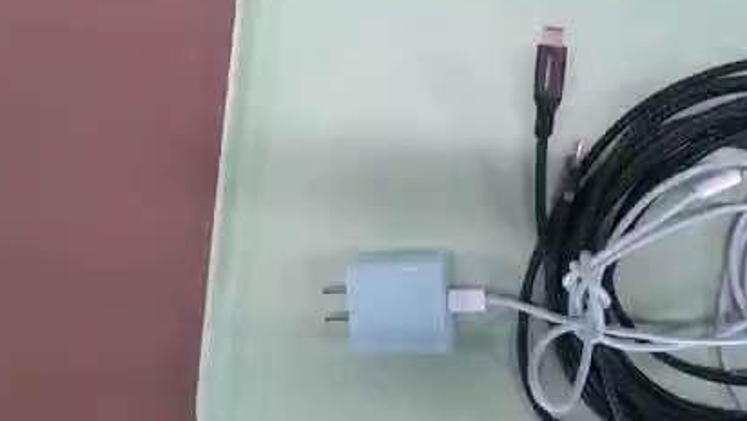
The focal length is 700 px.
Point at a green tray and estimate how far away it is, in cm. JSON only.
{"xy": [354, 58], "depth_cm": 31.4}
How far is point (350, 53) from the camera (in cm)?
31.3
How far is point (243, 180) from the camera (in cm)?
32.4
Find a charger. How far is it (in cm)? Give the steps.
Pixel: (397, 303)
Edge pixels: (345, 303), (448, 303)
Apparent span = 448 - 345 = 103 px
Real span ≈ 4.7 cm
Distance = focal length * real span / apparent span = 700 * 4.7 / 103 = 31.9 cm
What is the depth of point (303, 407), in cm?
33.8
